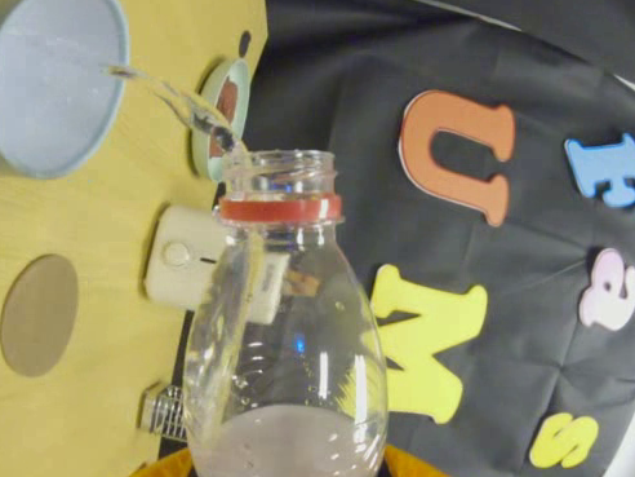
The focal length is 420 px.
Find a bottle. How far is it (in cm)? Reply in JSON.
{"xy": [282, 367], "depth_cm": 9.5}
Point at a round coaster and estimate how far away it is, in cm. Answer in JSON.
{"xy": [41, 303], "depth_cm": 29.0}
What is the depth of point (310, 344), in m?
0.096
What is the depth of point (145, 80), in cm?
32.6
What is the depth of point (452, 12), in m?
0.828
